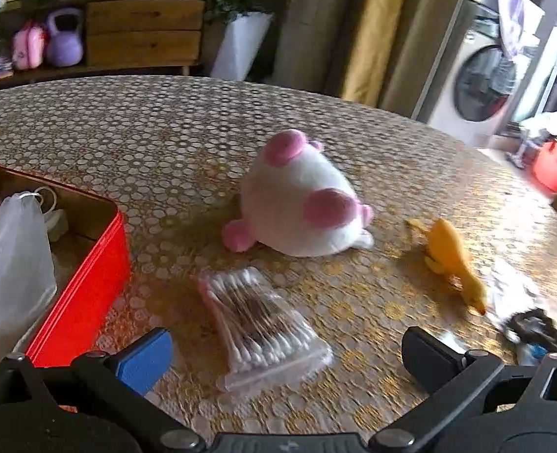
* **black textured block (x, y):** not in this picture
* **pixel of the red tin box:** (95, 270)
